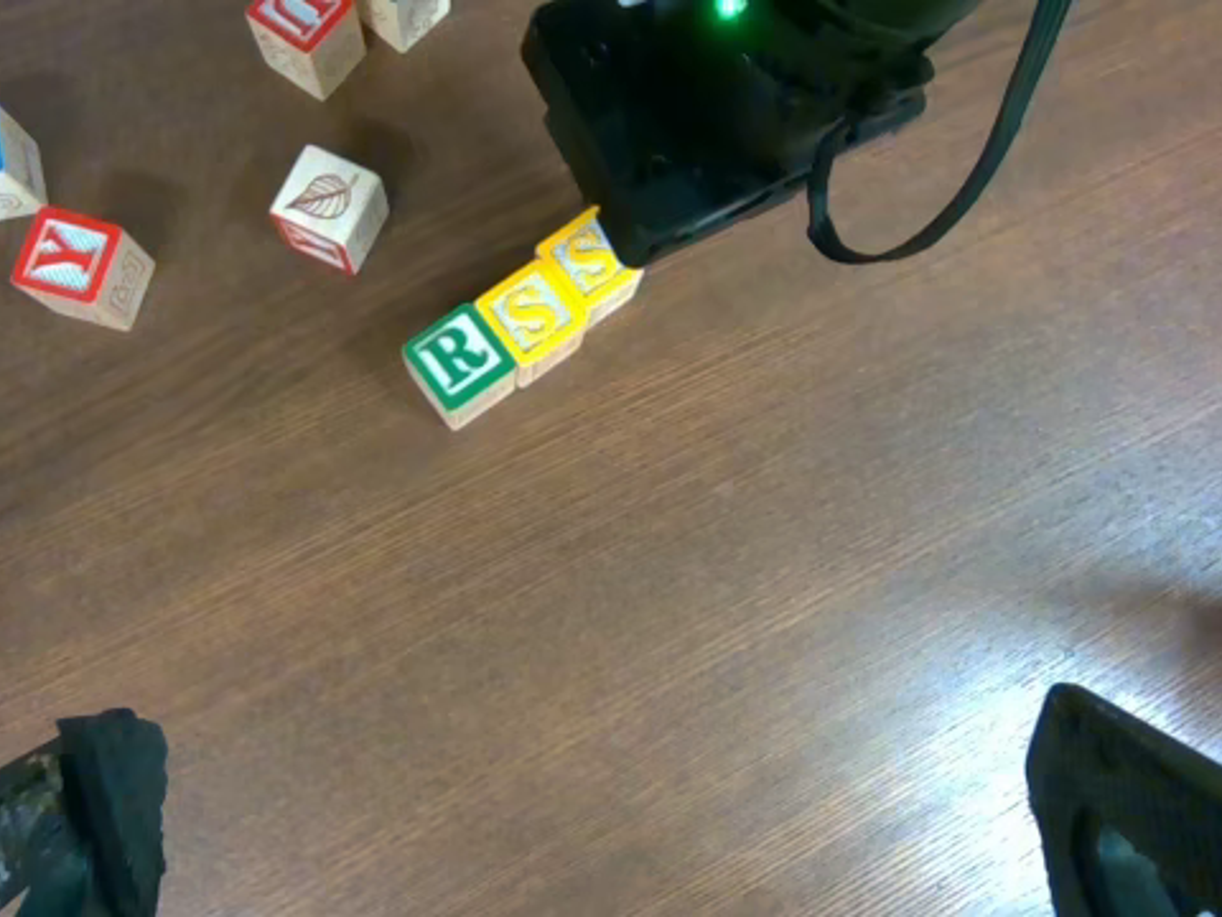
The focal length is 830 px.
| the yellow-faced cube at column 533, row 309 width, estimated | 3.1 cm |
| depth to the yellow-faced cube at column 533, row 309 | 29.6 cm |
